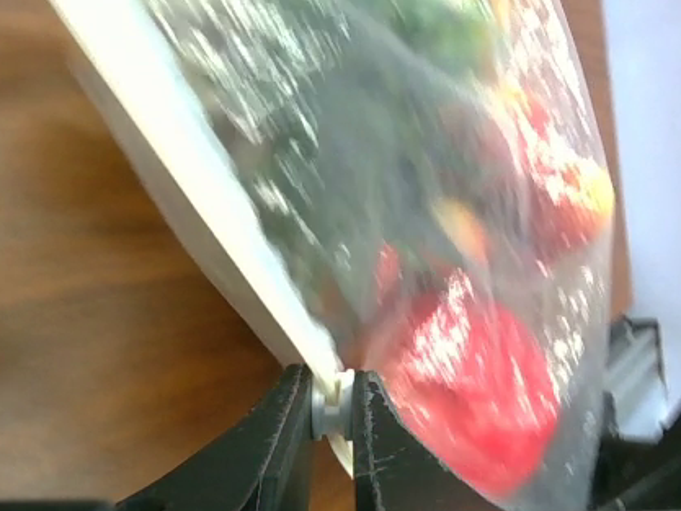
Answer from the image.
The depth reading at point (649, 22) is 26.6 inches.
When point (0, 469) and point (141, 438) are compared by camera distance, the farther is point (141, 438).
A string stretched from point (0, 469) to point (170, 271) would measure 3.2 inches.
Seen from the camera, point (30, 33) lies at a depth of 7.9 inches.
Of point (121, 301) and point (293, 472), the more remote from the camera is point (121, 301).
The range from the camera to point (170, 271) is 9.2 inches.
